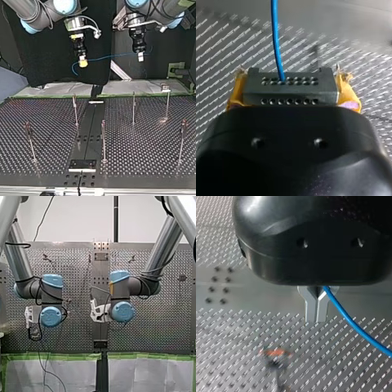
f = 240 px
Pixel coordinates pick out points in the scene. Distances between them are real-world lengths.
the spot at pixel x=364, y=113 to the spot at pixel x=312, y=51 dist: 17 centimetres
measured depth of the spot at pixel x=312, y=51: 45 centimetres
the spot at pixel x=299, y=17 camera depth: 42 centimetres
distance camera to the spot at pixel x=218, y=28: 44 centimetres
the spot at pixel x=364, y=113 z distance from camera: 50 centimetres
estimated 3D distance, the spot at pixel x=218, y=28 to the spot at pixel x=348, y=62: 24 centimetres
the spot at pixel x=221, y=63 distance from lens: 47 centimetres
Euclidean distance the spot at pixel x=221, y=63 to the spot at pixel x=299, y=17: 17 centimetres
